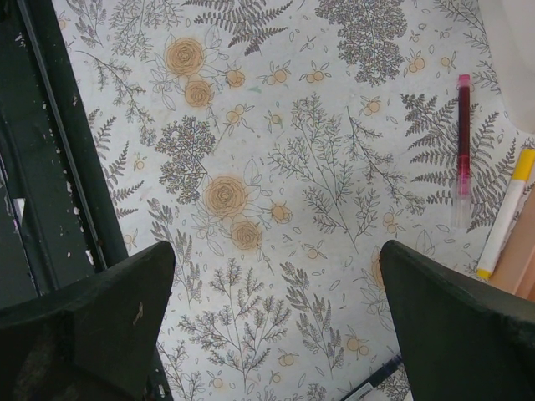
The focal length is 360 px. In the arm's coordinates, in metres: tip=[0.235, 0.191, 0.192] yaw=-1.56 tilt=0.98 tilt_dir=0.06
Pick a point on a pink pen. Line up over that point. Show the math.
Pink pen: pixel (463, 202)
Going straight down, the gripper lands at: (294, 244)
Error right in the image ≈ 0.153 m
Error up in the image ≈ 0.037 m
Image right, in the arm's axes = (cos(yaw), sin(yaw)) = (cos(-1.56), sin(-1.56)) = (0.011, -1.000)
Image up, in the arm's axes = (-sin(yaw), cos(yaw)) = (1.000, 0.011)
Move = error right × image right + error up × image up = 0.153 × (0.011, -1.000) + 0.037 × (1.000, 0.011) = (0.039, -0.153) m
Goal = tip + move = (0.235, 0.191) + (0.039, -0.153) = (0.274, 0.038) m
Distance to move = √(0.039² + (-0.153)²) = 0.158 m
Already lined up (within 0.02 m)? 0.158 ≥ 0.02, so no
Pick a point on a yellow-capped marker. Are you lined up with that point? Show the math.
Yellow-capped marker: pixel (527, 158)
Going straight down, the gripper lands at: (294, 244)
Error right in the image ≈ 0.208 m
Error up in the image ≈ 0.076 m
Image right, in the arm's axes = (cos(yaw), sin(yaw)) = (cos(-1.56), sin(-1.56)) = (0.011, -1.000)
Image up, in the arm's axes = (-sin(yaw), cos(yaw)) = (1.000, 0.011)
Move = error right × image right + error up × image up = 0.208 × (0.011, -1.000) + 0.076 × (1.000, 0.011) = (0.078, -0.207) m
Goal = tip + move = (0.235, 0.191) + (0.078, -0.207) = (0.313, -0.016) m
Distance to move = √(0.078² + (-0.207)²) = 0.221 m
Lined up (within 0.02 m)? 0.221 ≥ 0.02, so no
